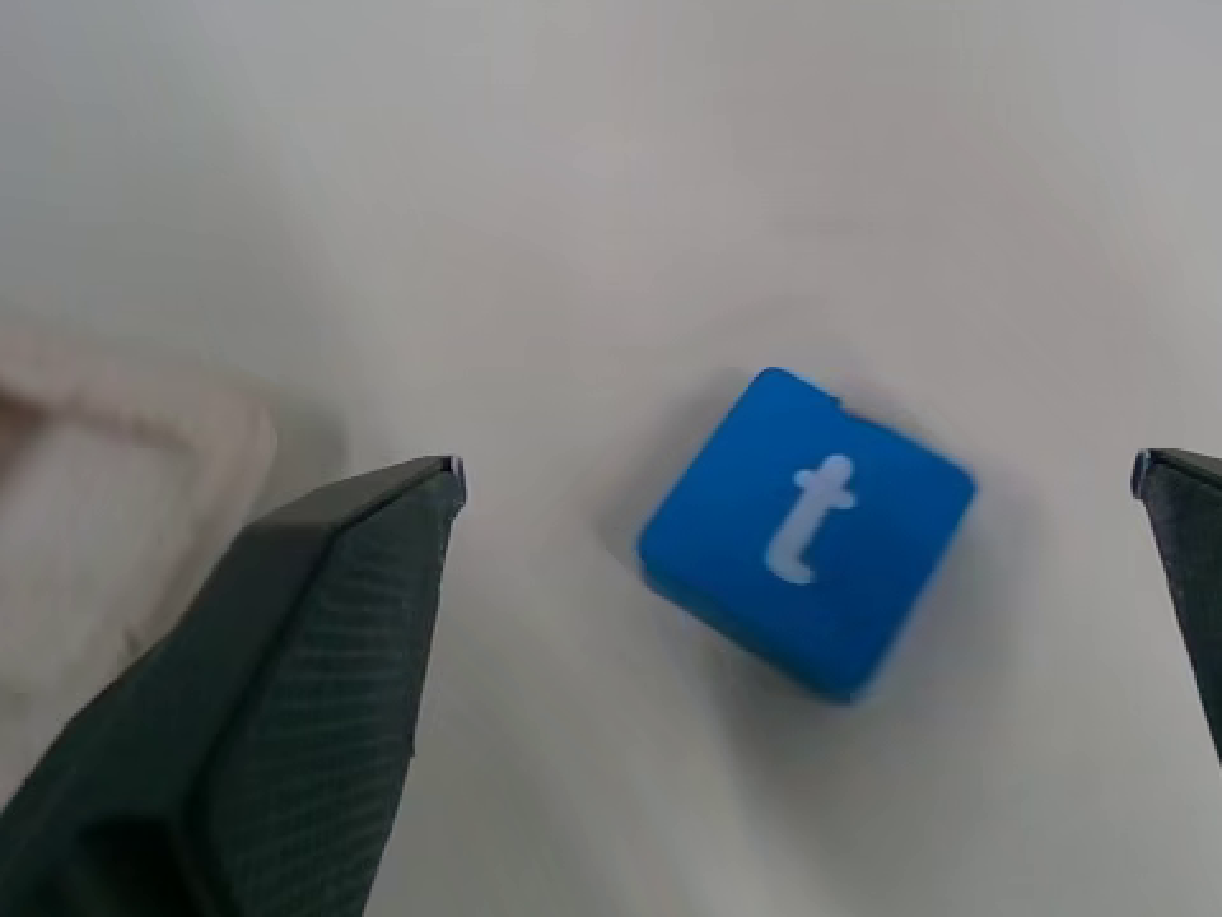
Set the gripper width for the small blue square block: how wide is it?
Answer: 3.2cm.
